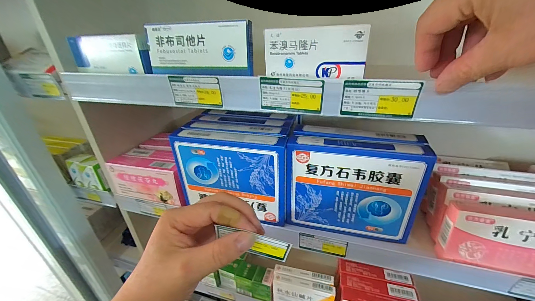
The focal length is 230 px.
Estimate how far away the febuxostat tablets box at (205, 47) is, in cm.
29.3
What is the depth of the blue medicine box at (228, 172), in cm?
35.3
